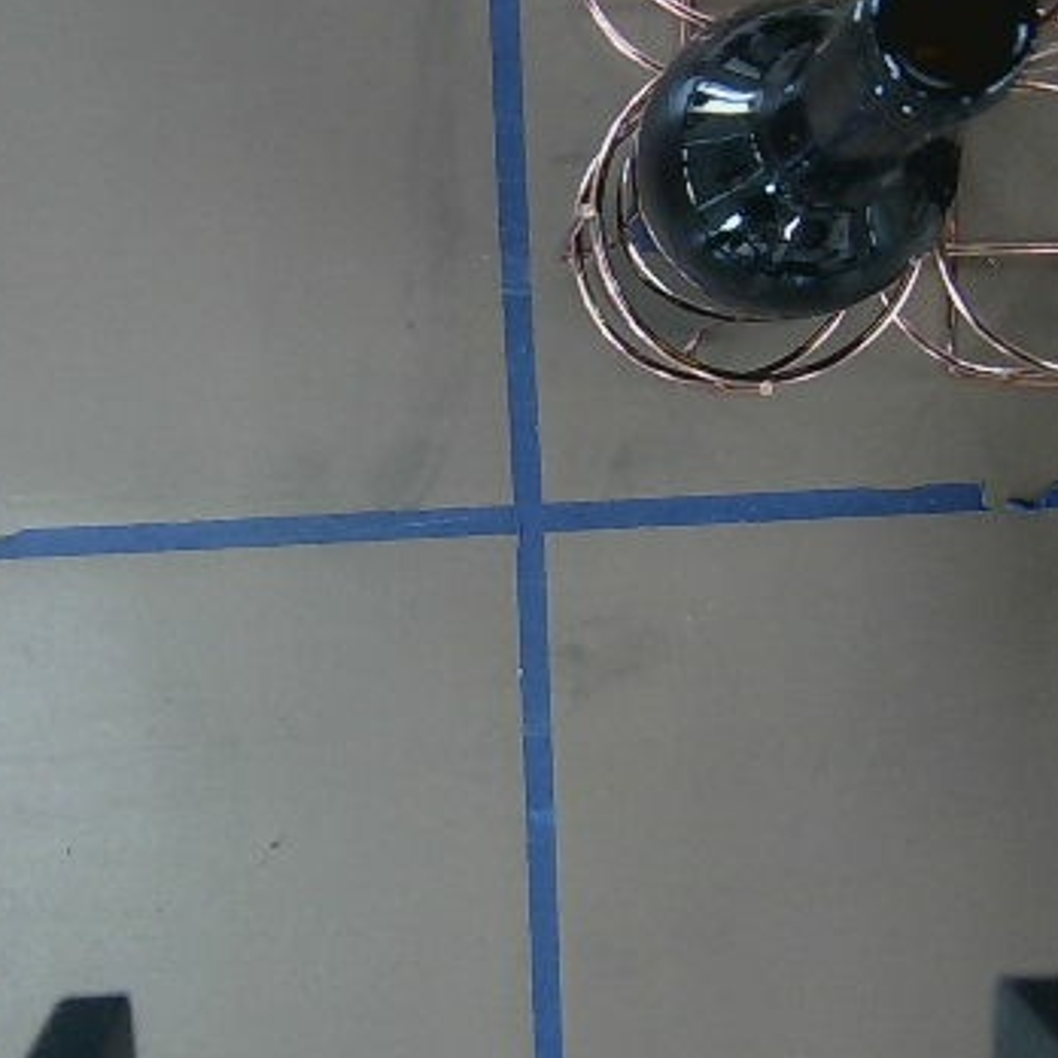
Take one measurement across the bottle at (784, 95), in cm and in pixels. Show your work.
Actual size ≈ 6.6 cm
Edges: (688, 46), (957, 183)
Size in the image = √((957 - 688)² + (183 - 46)²) = 302 px
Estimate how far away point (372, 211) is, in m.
0.470
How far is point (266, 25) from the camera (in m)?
0.466
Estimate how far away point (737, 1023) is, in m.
0.490
